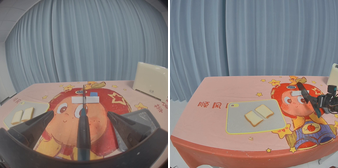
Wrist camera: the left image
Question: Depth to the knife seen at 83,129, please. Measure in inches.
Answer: The knife seen at 83,129 sits about 3.3 inches away.

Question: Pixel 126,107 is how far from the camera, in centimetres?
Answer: 18.1 centimetres from the camera.

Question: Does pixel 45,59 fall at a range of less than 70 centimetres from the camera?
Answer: No.

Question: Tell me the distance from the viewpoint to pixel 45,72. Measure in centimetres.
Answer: About 102.7 centimetres.

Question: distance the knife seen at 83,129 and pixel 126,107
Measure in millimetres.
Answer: approx 192 millimetres

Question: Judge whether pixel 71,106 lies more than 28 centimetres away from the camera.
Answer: No.

